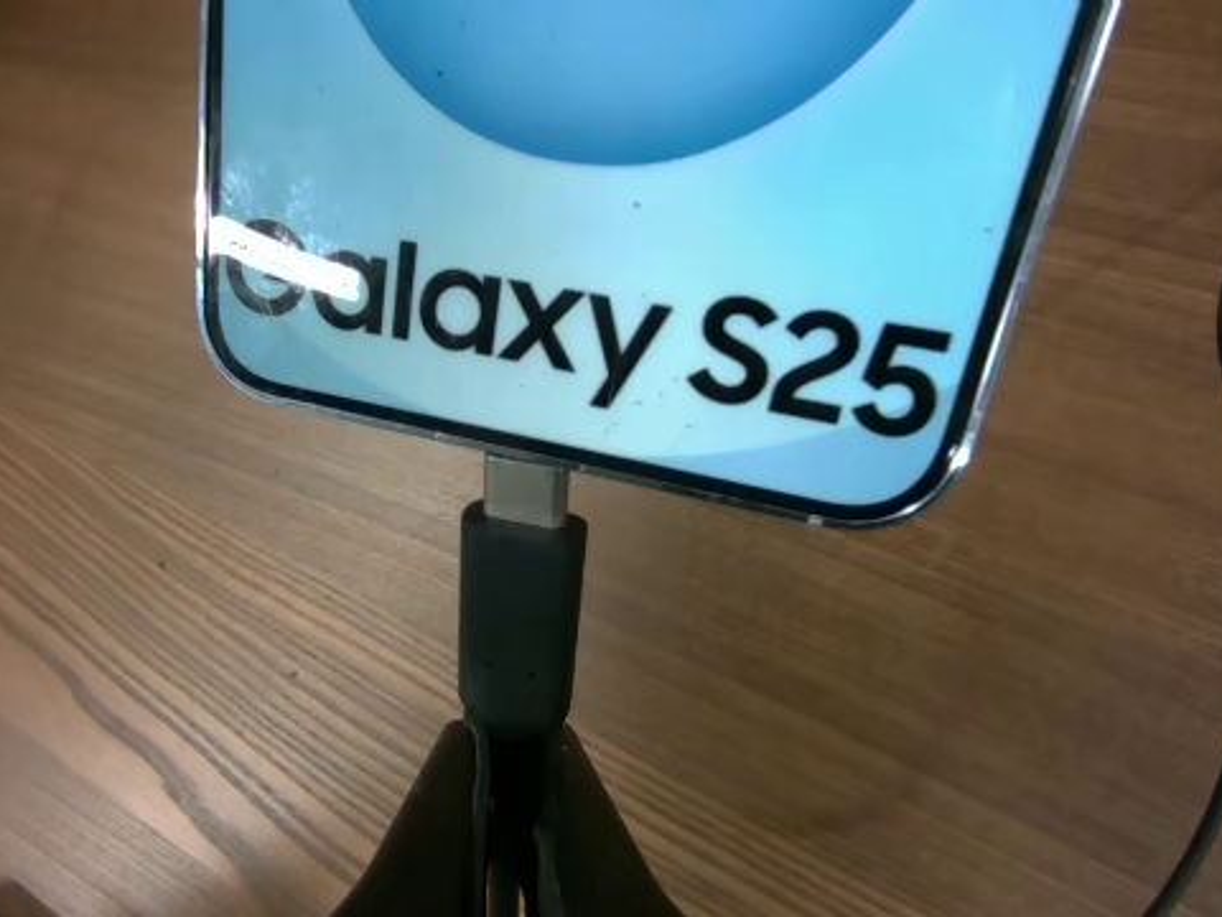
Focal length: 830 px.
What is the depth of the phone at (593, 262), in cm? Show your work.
Actual size ≈ 6.8 cm
Edges: (199, 262), (1032, 262)
Size in the image = 1032 - 199 = 833 px
Distance = focal length * actual size / size in the image = 830 * 6.8 / 833 = 6.8 cm
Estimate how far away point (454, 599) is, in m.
0.396
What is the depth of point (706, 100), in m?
0.062
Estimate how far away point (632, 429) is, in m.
0.068
